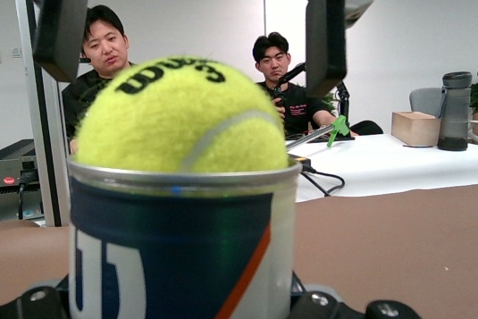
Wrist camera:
What is the length of the yellow tennis ball at its widest or tallest, whichever is longer? A rough figure will do. Don't use digits.
Six centimetres.
How far is the yellow tennis ball from where the picture was taken? A rough figure will do. Don't use digits.
Nine centimetres.
